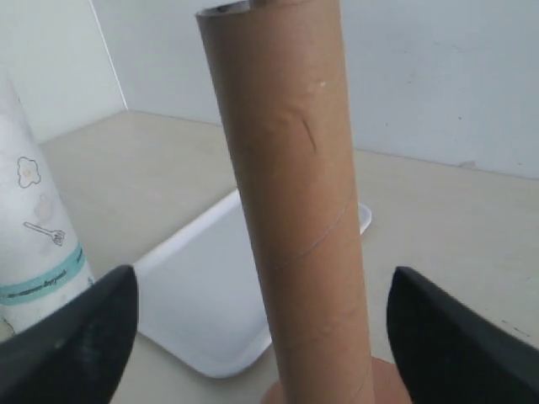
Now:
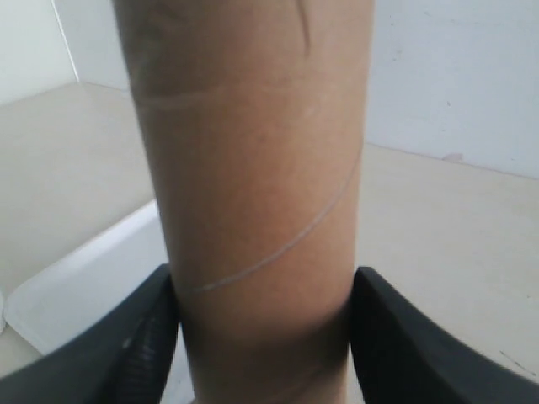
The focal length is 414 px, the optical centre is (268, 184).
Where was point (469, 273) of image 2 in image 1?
[478, 261]
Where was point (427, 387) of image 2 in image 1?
on the gripper
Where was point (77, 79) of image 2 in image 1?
[126, 108]
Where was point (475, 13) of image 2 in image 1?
[476, 42]
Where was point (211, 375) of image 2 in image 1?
[292, 300]
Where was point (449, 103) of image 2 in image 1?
[460, 118]
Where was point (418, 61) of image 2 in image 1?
[431, 83]
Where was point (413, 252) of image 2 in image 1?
[431, 246]
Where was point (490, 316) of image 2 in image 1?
[495, 294]
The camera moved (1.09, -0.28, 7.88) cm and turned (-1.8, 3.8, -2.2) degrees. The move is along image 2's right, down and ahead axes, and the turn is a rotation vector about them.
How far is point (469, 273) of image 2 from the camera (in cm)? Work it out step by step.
Match in image 1: (478, 261)
Lens distortion: small
With the camera's turn undone = (478, 261) rotated by (1.8, -3.8, 2.2) degrees = (441, 253)
Disparity in x = 441 - 469 = -28 px
Pixels from centre = 441 - 268 = 173 px
Depth = (focal length × move right - pixels from centre × move ahead) / disparity = (414 × 1.09 - 173 × 7.88) / (-28) = (451.26 - 1363.24) / (-28) = -911.98 / (-28) = 32.6 cm
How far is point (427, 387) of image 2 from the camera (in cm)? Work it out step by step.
Match in image 1: it moves with the camera, so can't triangulate
Estimated depth ≈ 6.9 cm
